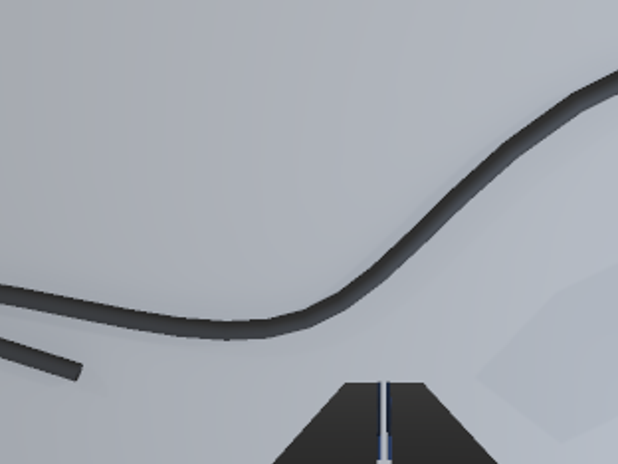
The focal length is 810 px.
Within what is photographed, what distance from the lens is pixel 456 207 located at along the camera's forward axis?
0.234 metres

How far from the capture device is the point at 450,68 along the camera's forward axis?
0.229 metres

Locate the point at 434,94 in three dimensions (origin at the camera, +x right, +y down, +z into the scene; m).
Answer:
(0.036, -0.039, 0.232)

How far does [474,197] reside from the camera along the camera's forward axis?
239mm

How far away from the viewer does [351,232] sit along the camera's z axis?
0.246 m

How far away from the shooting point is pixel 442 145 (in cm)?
23.6

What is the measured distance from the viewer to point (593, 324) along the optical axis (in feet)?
0.809

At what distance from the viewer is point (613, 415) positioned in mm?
255

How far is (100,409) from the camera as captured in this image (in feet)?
0.901

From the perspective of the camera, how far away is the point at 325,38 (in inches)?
9.08
